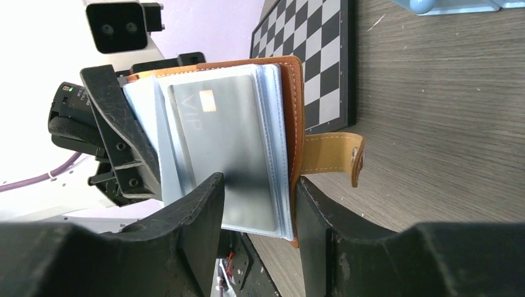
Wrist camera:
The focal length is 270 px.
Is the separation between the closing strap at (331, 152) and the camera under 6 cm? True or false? False
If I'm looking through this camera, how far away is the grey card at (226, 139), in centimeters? 14 cm
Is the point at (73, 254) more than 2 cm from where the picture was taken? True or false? True
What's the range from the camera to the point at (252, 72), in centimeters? 12 cm
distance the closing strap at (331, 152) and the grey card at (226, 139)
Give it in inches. 2 in
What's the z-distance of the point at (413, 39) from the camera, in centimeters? 25 cm
